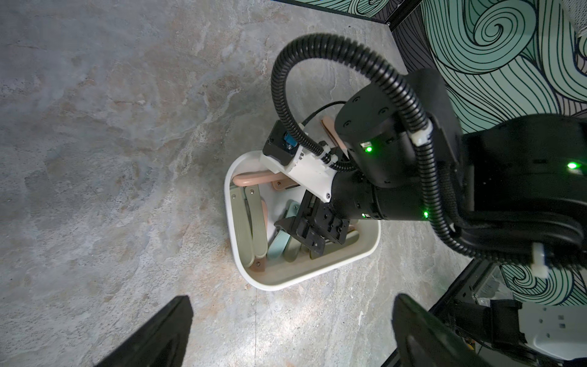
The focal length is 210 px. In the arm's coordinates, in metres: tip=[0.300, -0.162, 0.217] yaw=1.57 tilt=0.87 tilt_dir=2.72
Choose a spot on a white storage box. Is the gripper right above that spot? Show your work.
White storage box: at (282, 274)
Where the gripper would land: (221, 273)
Error right in the picture ≈ 0.076 m
Error up in the picture ≈ -0.002 m
Picture right, in the arm's axes = (cos(yaw), sin(yaw)) = (cos(1.57), sin(1.57)) = (0.001, 1.000)
Picture up, in the arm's axes = (-sin(yaw), cos(yaw)) = (-1.000, 0.001)
Move = error right × picture right + error up × picture up = 0.076 × (0.001, 1.000) + (-0.002) × (-1.000, 0.001) = (0.002, 0.076) m
New position = tip + move = (0.300, -0.162) + (0.002, 0.076) = (0.302, -0.086) m
Distance to move = √(0.002² + 0.076²) = 0.076 m
Lined up (within 0.02 m)? 0.076 ≥ 0.02, so no
